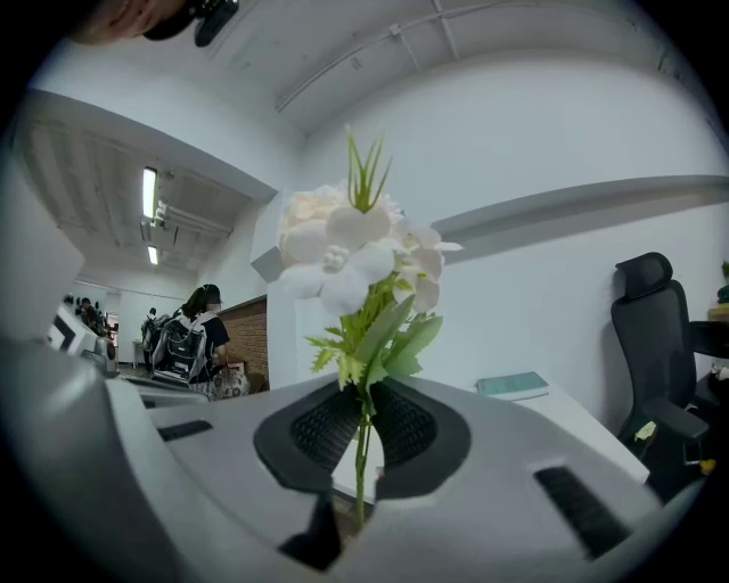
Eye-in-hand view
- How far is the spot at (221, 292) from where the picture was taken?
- 228.9 centimetres from the camera.
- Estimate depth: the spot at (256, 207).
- The spot at (256, 207) sits about 202.1 centimetres away.
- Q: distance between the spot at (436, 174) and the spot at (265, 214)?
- Best guess: 125.0 centimetres.
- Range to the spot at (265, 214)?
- Its depth is about 120.9 centimetres.
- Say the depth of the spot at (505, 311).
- The camera is 61.1 centimetres from the spot at (505, 311).
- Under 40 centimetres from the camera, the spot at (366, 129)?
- No.
